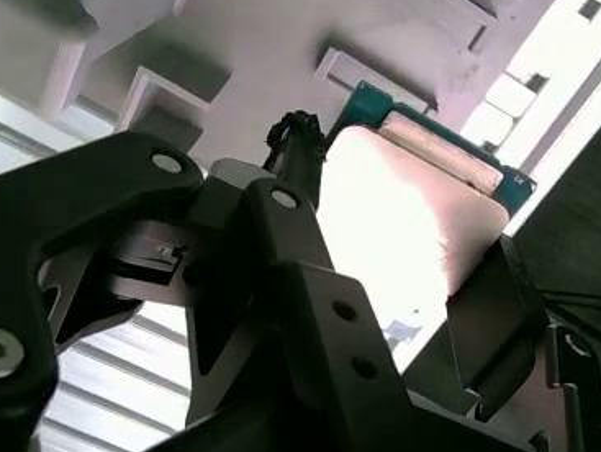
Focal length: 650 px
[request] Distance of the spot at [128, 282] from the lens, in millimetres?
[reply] About 113 millimetres
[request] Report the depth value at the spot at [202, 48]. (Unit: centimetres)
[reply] About 31.1 centimetres
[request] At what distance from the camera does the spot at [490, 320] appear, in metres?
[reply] About 0.139 metres
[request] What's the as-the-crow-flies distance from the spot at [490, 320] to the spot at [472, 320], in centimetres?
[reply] About 0.7 centimetres
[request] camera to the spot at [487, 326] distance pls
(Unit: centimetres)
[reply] About 13.9 centimetres
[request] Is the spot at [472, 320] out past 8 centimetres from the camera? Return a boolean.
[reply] True
